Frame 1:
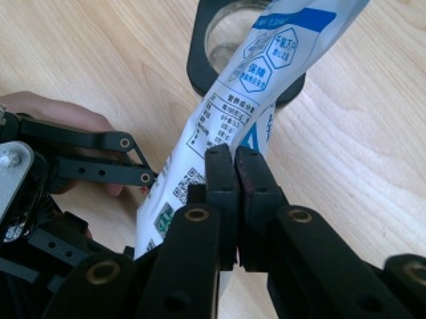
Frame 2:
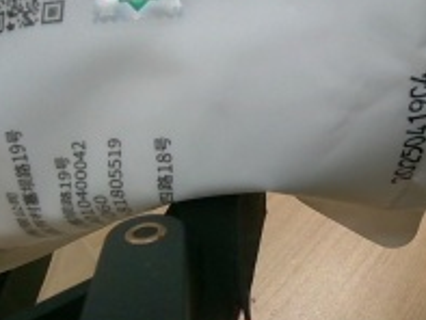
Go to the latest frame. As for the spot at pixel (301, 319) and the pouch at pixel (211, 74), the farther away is the spot at pixel (301, 319).
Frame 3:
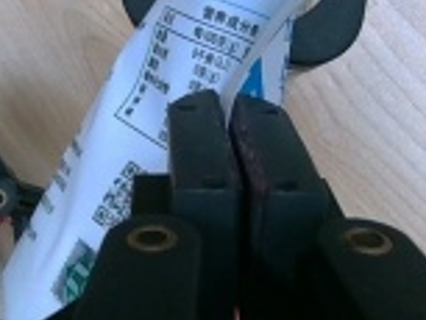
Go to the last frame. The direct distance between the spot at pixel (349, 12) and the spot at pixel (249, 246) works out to 11.6 cm.
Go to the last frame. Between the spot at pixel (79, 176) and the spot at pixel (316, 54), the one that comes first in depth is the spot at pixel (79, 176).
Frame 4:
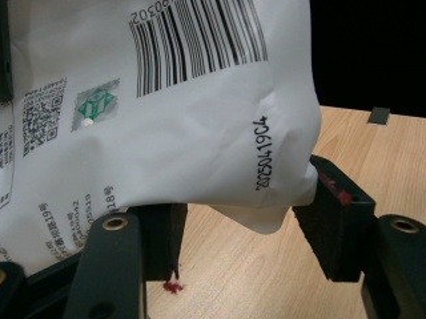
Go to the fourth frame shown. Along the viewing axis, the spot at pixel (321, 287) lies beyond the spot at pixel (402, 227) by 12.6 cm.
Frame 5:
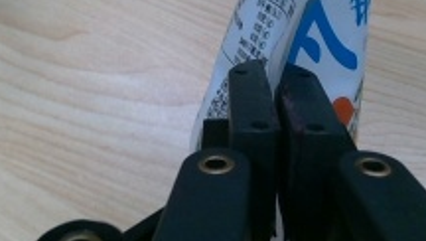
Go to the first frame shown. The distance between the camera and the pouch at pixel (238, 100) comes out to 11.3 cm.
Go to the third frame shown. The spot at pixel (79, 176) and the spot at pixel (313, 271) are 7.2 cm apart.
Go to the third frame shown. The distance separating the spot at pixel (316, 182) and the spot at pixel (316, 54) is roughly 10.5 cm.
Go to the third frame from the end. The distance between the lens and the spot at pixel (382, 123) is 26.4 cm.
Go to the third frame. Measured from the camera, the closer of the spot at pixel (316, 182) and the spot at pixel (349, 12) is the spot at pixel (316, 182).
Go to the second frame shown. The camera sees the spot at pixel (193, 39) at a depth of 6.1 cm.
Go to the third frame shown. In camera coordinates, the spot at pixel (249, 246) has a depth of 8.4 cm.
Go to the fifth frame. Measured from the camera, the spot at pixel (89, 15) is 25.2 cm away.
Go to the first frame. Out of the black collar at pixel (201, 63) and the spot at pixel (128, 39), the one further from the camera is the spot at pixel (128, 39).
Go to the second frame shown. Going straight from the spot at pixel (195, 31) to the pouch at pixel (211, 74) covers 0.6 cm.
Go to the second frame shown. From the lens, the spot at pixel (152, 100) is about 6.5 cm away.
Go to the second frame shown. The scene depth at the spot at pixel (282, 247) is 20.9 cm.
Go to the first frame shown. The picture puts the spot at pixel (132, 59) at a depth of 26.6 cm.
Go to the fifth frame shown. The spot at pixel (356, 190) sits 6.7 cm from the camera.
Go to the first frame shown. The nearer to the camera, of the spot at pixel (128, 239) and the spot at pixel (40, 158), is the spot at pixel (40, 158).
